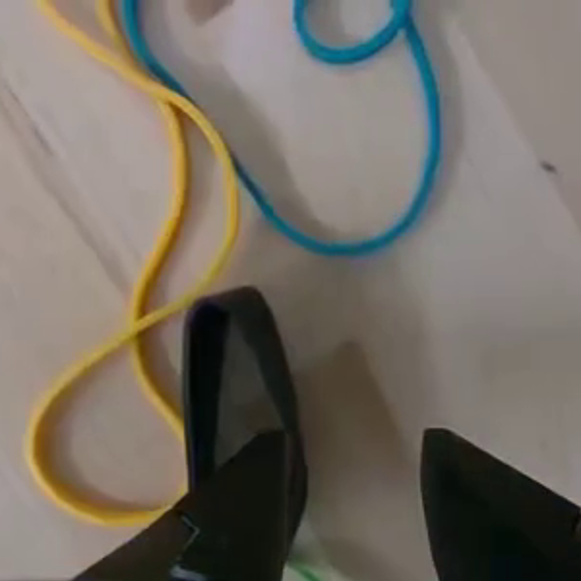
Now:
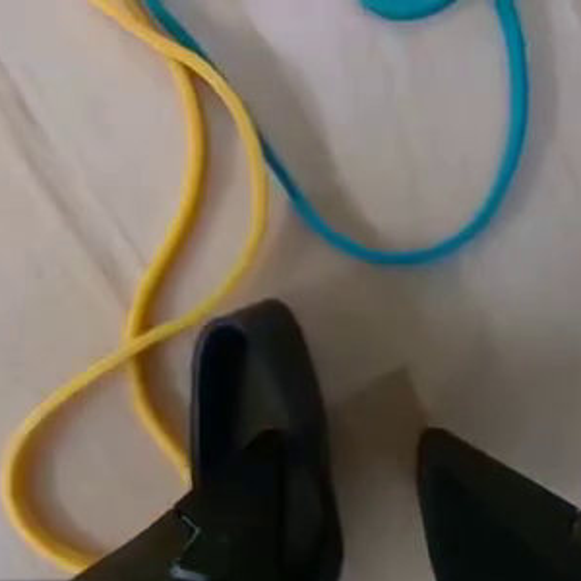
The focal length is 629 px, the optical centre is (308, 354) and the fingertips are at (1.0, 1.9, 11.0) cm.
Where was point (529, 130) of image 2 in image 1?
[443, 147]
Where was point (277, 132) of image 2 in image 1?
[246, 155]
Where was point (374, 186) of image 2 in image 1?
[323, 193]
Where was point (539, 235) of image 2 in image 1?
[456, 228]
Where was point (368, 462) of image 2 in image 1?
[332, 420]
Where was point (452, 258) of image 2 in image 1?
[387, 249]
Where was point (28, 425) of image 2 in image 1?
[48, 398]
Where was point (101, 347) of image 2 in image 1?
[107, 330]
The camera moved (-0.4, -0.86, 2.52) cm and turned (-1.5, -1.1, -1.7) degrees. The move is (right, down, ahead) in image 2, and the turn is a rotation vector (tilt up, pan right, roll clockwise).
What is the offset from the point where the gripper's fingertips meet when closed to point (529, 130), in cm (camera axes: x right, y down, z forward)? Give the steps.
Same point in image 1: (443, 147)
Lens distortion: small
Corrected for the turn = (443, 147) rotated by (1.5, 1.1, 1.7) degrees = (463, 132)
Disparity in x = 463 - 529 = -66 px
Pixels from centre = 463 - 308 = 155 px
Depth = (focal length * move right - pixels from centre * move ahead) / disparity = (629 * (-0.4) - 155 * 2.52) / (-66) = (-251.6 - 390.6) / (-66) = -642.2 / (-66) = 9.7 cm
Right of the camera = (x - centre x) * depth / focal length = (529 - 308) * 9.7 / 629 = 3.4 cm
Down from the camera = (y - centre y) * depth / focal length = (130 - 354) * 9.7 / 629 = -3.5 cm
From the fingertips = (right, down, depth) - fingertips = (3.4, -3.5, 9.7) - (1.0, 1.9, 11.0) = (2.4, -5.4, -1.3) cm
Would the fingertips close on that exact spot? no
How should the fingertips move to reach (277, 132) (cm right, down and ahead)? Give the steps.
Same point in image 1: (246, 155)
Lens distortion: small
Corrected for the turn = (246, 155) rotated by (1.5, 1.1, 1.7) degrees = (264, 135)
Disparity in x = 264 - 277 = -13 px
Pixels from centre = 264 - 308 = -44 px
Depth = (focal length * move right - pixels from centre * move ahead) / disparity = (629 * (-0.4) - (-44) * 2.52) / (-13) = (-251.6 - (-110.88)) / (-13) = -140.72 / (-13) = 10.8 cm
Right of the camera = (x - centre x) * depth / focal length = (277 - 308) * 10.8 / 629 = -0.5 cm
Down from the camera = (y - centre y) * depth / focal length = (132 - 354) * 10.8 / 629 = -3.8 cm
From the fingertips = (right, down, depth) - fingertips = (-0.5, -3.8, 10.8) - (1.0, 1.9, 11.0) = (-1.5, -5.7, -0.2) cm
Would the fingertips close on that exact spot? no
